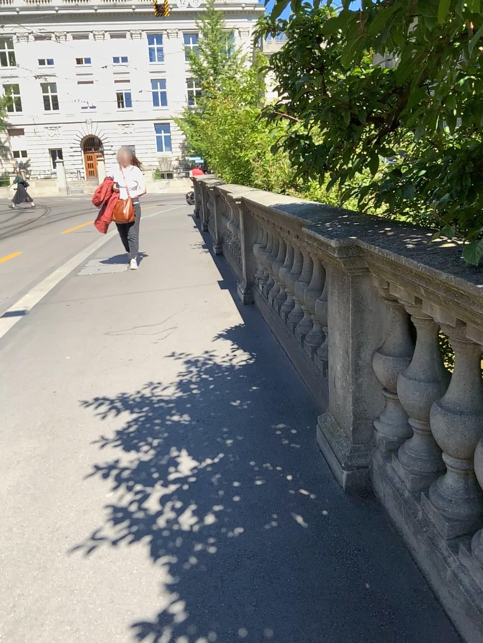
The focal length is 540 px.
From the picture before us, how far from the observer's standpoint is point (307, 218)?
8.67 feet

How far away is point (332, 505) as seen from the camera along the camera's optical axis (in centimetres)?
215

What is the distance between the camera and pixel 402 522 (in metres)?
1.87

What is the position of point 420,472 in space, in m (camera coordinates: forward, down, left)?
(1.86, 0.53, -0.62)

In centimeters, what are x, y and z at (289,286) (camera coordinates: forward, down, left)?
(371, -23, -32)

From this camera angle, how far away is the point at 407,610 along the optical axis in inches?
64.3

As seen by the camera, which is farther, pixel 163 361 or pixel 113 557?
pixel 163 361

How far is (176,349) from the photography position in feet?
13.5

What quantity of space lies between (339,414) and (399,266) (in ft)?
2.90

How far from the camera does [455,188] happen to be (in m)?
1.88

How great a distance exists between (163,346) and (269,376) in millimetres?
1083

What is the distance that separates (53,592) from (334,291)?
1.51 metres

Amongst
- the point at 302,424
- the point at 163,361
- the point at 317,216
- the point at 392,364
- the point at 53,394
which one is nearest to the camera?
the point at 392,364

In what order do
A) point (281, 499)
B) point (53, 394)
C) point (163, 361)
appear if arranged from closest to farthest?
point (281, 499), point (53, 394), point (163, 361)

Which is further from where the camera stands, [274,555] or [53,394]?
[53,394]

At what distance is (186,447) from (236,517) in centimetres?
63

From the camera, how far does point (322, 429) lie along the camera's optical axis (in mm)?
2449

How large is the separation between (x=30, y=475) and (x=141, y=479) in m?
0.55

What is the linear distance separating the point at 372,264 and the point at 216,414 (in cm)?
149

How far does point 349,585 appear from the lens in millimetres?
1739

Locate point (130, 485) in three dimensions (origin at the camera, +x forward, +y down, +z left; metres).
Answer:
(2.39, 0.74, 0.50)

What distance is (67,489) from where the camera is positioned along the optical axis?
7.82 ft
